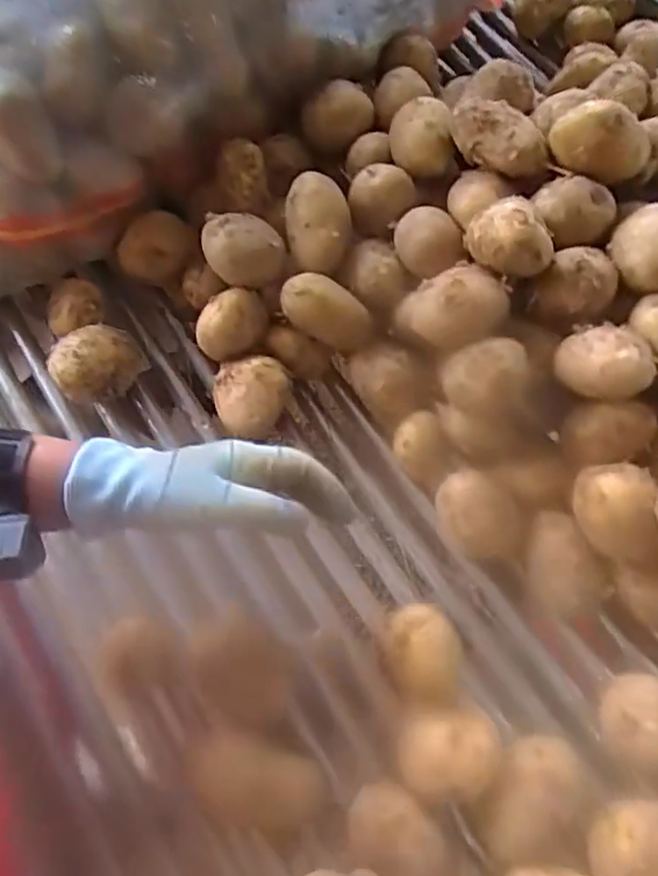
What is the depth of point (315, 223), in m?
0.551
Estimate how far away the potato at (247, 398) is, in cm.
57.4
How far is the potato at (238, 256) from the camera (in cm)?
57.2
